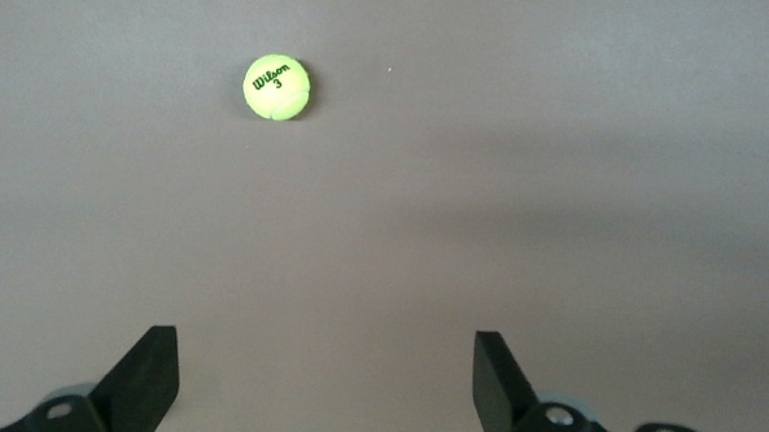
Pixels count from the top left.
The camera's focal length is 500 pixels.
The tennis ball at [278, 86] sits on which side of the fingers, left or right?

left

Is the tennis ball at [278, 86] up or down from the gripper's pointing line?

up

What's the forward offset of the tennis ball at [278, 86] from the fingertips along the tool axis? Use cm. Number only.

35.2

